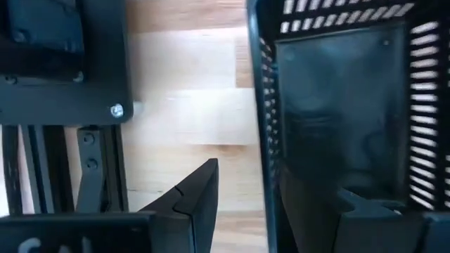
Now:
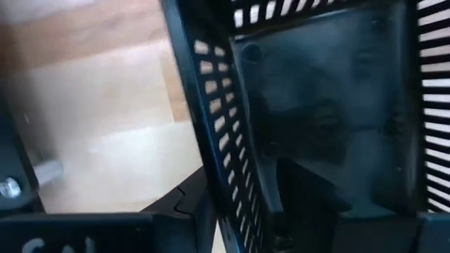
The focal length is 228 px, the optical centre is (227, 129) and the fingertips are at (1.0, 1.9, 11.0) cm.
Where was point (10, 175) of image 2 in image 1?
[119, 101]
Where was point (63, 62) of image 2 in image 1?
[167, 31]
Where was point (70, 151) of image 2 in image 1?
[153, 97]
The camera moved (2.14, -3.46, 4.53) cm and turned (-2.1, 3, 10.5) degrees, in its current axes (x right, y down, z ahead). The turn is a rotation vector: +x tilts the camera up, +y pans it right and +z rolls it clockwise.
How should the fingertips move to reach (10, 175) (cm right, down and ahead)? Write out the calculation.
Same point in image 1: (119, 101)
Lens distortion: small
Corrected for the turn = (119, 101) rotated by (2.1, -3, -10.5) degrees = (99, 114)
Shift in x = 99 − 10 = 89 px
Pixels from centre = 99 − 227 = -128 px
Depth = (focal length × move right − pixels from centre × move ahead) / shift = (228 × 2.14 − (-128) × 4.53) / 89 = (487.92 − (-579.84)) / 89 = 1067.76 / 89 = 12.0 cm
Right of the camera = (x − centre x) × depth / focal length = (10 − 227) × 12.0 / 228 = -11.4 cm
Down from the camera = (y − centre y) × depth / focal length = (175 − 129) × 12.0 / 228 = 2.4 cm
From the fingertips = (right, down, depth) − fingertips = (-11.4, 2.4, 12.0) − (1.0, 1.9, 11.0) = (-12.4, 0.5, 1.0) cm
Would closing now pinch that exact spot? no
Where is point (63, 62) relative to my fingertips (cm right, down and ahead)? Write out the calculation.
Same point in image 1: (167, 31)
Lens distortion: small
Corrected for the turn = (167, 31) rotated by (2.1, -3, -10.5) degrees = (135, 33)
Shift in x = 135 − 63 = 72 px
Pixels from centre = 135 − 227 = -92 px
Depth = (focal length × move right − pixels from centre × move ahead) / shift = (228 × 2.14 − (-92) × 4.53) / 72 = (487.92 − (-416.76)) / 72 = 904.68 / 72 = 12.6 cm
Right of the camera = (x − centre x) × depth / focal length = (63 − 227) × 12.6 / 228 = -9.1 cm
Down from the camera = (y − centre y) × depth / focal length = (62 − 129) × 12.6 / 228 = -3.7 cm
From the fingertips = (right, down, depth) − fingertips = (-9.1, -3.7, 12.6) − (1.0, 1.9, 11.0) = (-10.1, -5.6, 1.6) cm
Would closing now pinch that exact spot? no
